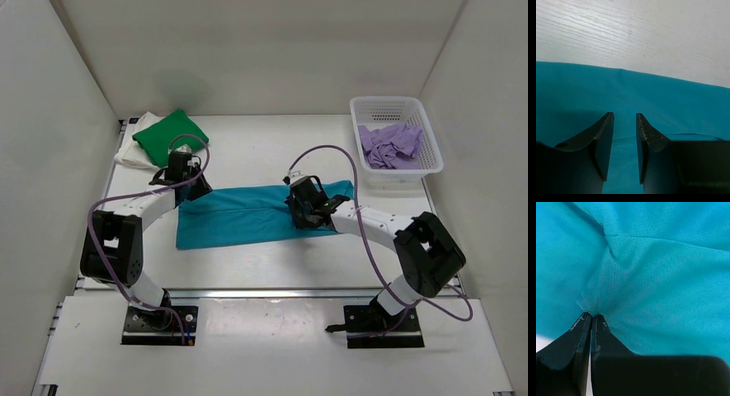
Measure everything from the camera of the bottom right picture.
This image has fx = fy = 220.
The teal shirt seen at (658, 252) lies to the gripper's right.
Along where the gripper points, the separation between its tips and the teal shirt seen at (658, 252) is 0.036 meters.
